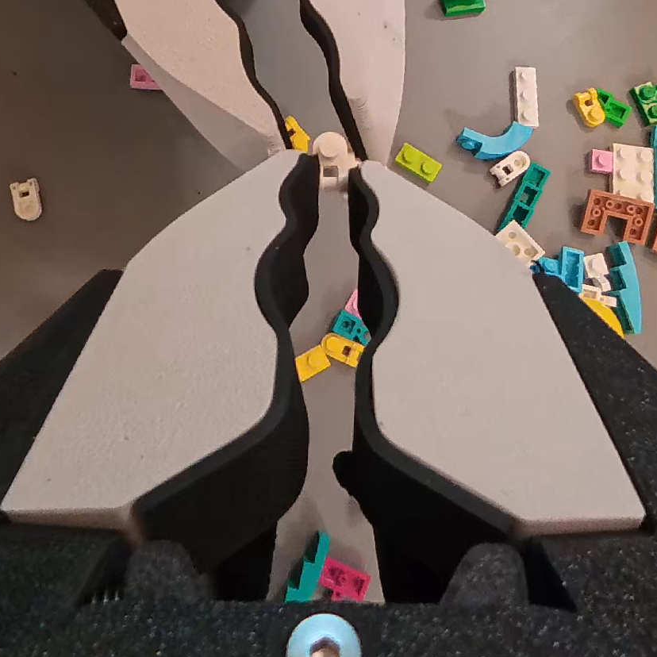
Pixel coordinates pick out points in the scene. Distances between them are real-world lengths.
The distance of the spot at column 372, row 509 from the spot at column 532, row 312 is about 3.4 cm.
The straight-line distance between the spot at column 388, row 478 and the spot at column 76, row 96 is 20.5 cm.
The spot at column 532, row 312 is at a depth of 8.9 cm.
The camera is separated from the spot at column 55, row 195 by 22.1 cm.
